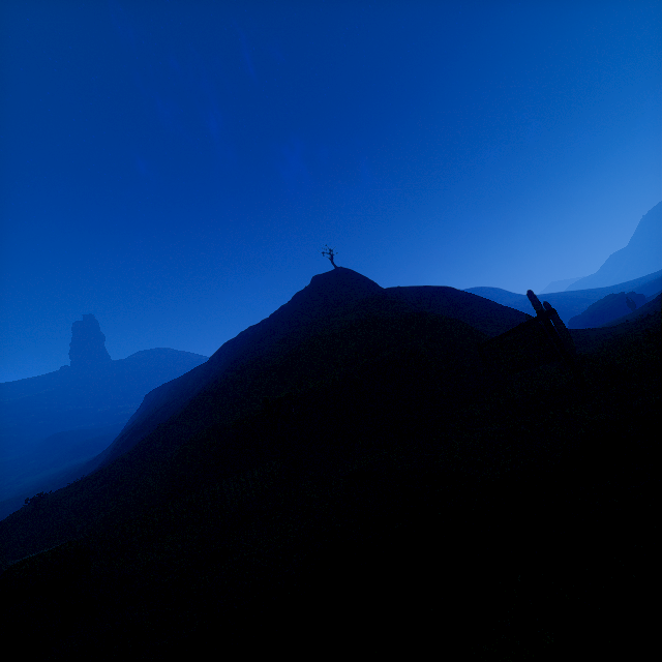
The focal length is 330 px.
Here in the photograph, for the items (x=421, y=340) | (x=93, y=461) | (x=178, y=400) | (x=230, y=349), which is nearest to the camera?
(x=421, y=340)

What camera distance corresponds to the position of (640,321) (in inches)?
944

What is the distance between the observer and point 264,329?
44688mm

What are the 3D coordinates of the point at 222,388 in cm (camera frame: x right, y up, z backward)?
(-867, -460, -2655)

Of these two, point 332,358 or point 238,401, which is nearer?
point 332,358

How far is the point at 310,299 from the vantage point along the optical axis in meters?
44.2

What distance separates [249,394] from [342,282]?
932 inches

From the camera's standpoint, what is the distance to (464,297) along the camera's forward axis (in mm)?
36906

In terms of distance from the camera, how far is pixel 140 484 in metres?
19.4

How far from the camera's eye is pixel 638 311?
44.3 metres

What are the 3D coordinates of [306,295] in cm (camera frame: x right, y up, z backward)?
(-330, 485, -4497)

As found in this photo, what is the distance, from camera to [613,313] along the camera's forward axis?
7050cm

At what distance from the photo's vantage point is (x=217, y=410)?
25.7 m

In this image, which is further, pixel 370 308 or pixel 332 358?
pixel 370 308

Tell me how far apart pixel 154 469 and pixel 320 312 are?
72.7 feet

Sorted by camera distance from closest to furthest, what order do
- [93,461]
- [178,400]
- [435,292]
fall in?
[435,292]
[178,400]
[93,461]

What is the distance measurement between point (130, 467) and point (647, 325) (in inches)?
1434

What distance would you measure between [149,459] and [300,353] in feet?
43.6

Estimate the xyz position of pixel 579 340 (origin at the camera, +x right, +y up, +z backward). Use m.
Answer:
(19.95, -0.79, -26.55)

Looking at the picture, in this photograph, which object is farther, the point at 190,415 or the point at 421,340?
the point at 190,415

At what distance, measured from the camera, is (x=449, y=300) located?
36.3m

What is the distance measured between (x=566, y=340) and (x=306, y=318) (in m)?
27.0

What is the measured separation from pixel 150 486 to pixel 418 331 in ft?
53.8
